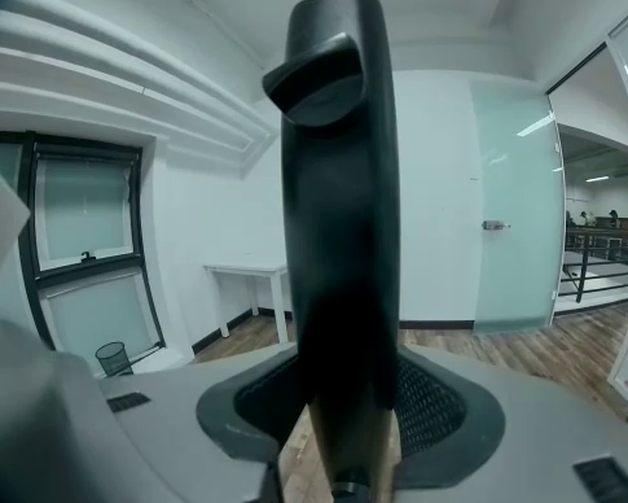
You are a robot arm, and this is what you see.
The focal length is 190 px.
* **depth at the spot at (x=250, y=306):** 96.5 in.
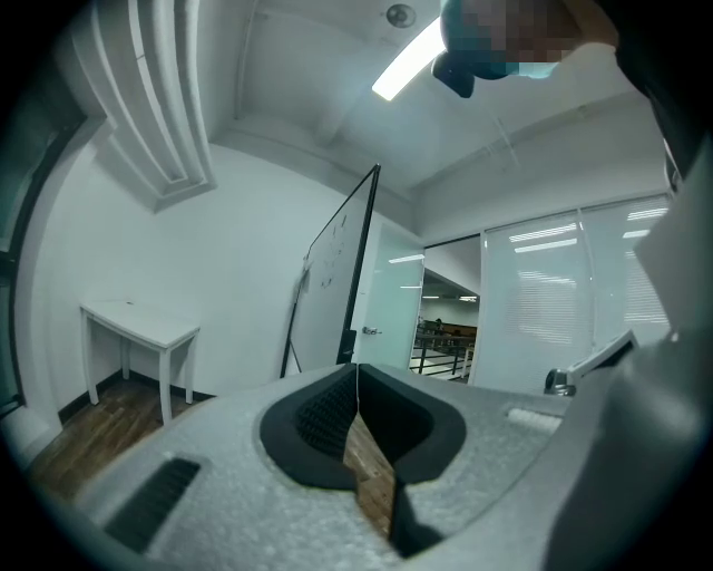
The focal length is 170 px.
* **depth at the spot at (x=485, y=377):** 55.1 in.
